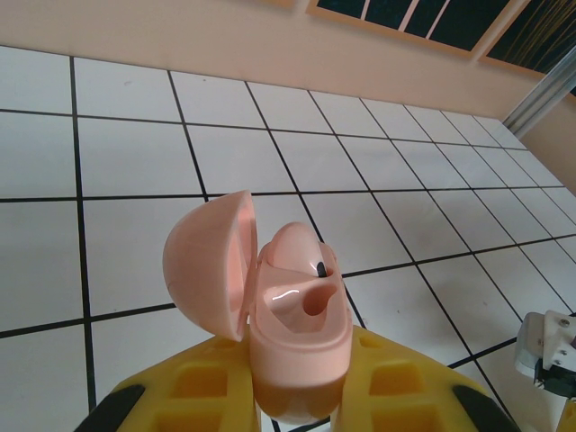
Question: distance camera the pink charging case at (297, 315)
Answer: 0.076 m.

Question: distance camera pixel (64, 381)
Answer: 0.198 m.

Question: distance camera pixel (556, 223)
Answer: 0.554 m.

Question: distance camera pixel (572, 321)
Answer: 0.239 m.

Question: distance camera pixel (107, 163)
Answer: 0.304 m.

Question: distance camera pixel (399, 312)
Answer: 0.319 m.

